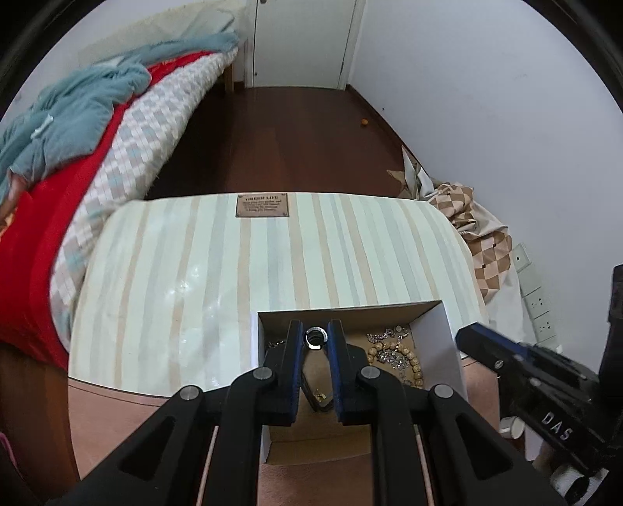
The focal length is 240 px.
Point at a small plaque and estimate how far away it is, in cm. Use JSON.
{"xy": [263, 204], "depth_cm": 33.1}
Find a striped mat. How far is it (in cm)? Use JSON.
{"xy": [233, 272], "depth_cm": 27.3}
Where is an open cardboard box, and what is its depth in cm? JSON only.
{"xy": [428, 311], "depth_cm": 22.9}
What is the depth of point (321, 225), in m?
0.326
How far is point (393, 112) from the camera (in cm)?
127.9
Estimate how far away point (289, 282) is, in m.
0.277
